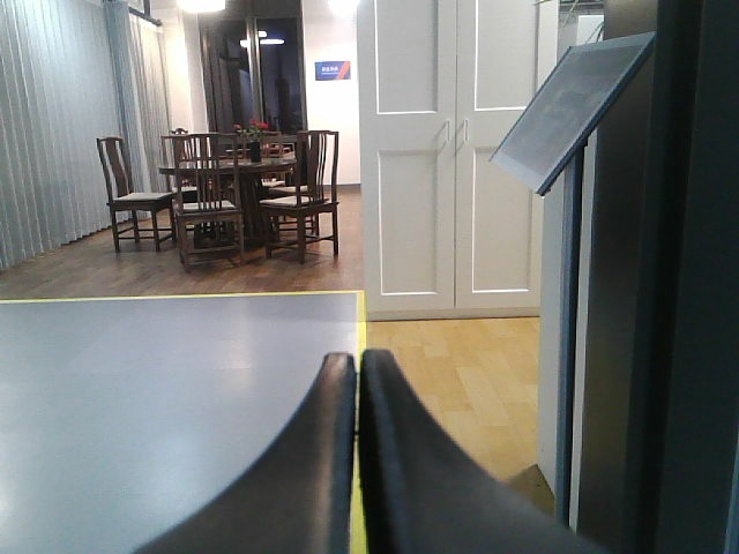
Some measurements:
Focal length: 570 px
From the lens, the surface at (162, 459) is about 1.53 m away.
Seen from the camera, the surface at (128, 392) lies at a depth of 2.03 m.
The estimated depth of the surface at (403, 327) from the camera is 2.71 m.
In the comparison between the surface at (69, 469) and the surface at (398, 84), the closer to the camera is the surface at (69, 469).
